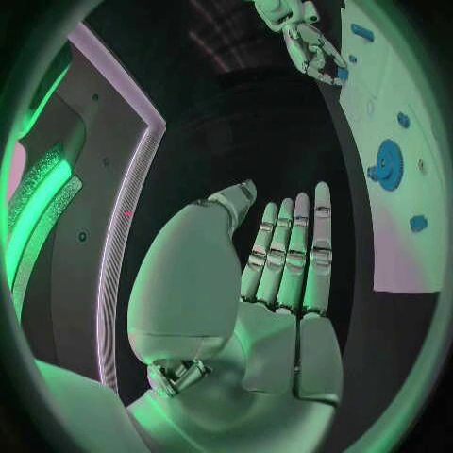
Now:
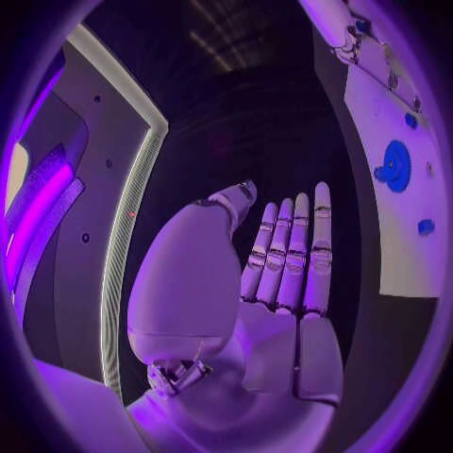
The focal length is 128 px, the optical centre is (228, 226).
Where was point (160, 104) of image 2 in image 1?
[158, 103]
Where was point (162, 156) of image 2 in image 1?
[160, 155]
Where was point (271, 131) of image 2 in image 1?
[268, 132]
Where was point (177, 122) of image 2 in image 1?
[175, 121]
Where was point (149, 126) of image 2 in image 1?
[147, 126]
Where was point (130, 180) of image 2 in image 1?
[128, 179]
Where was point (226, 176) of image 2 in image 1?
[224, 176]
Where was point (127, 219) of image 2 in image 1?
[125, 217]
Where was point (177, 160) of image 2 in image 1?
[175, 160]
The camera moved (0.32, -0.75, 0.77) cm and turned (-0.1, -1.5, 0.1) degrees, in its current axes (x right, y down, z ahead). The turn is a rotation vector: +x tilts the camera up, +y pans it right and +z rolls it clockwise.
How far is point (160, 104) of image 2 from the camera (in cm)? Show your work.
Match in image 1: (158, 103)
Lens distortion: too large to triangulate
Depth ≈ 128.4 cm
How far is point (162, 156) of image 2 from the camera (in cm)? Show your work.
Match in image 1: (160, 155)
Lens distortion: too large to triangulate
Depth ≈ 122.5 cm
